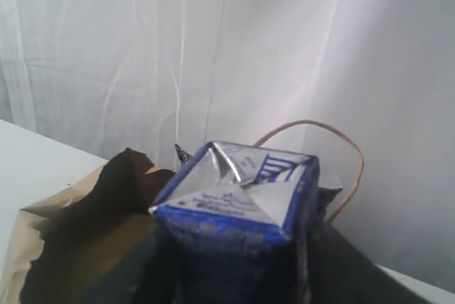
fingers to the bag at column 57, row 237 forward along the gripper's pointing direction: 8.7 cm
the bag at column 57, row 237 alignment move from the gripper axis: 9.0 cm to the left / 5.0 cm down
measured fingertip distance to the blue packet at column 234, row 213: 2.3 cm
